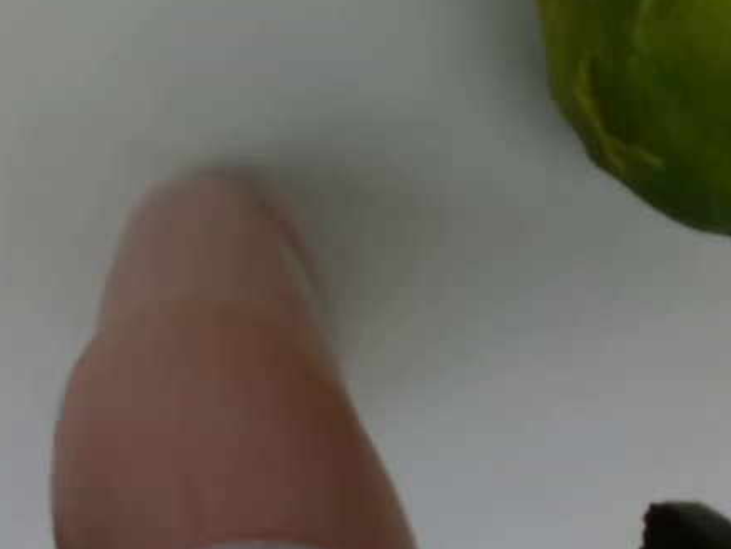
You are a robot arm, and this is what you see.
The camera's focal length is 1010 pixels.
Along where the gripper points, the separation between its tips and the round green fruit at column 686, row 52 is 1.8 cm.
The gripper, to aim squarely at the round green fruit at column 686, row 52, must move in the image up.
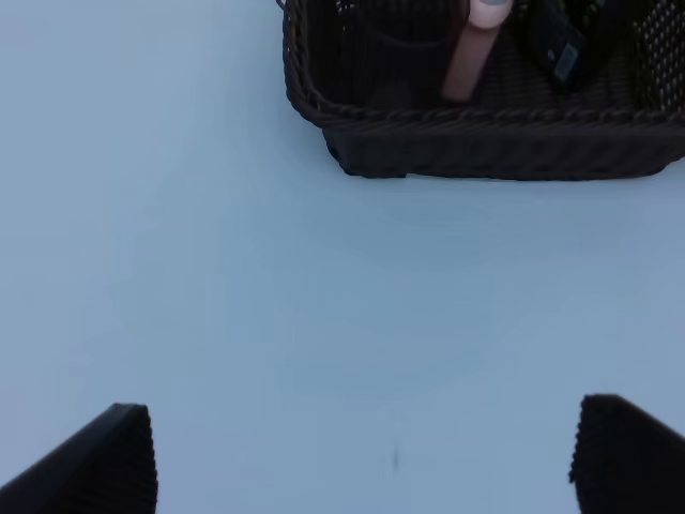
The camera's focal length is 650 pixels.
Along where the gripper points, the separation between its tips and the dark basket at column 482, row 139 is 26.2 cm.
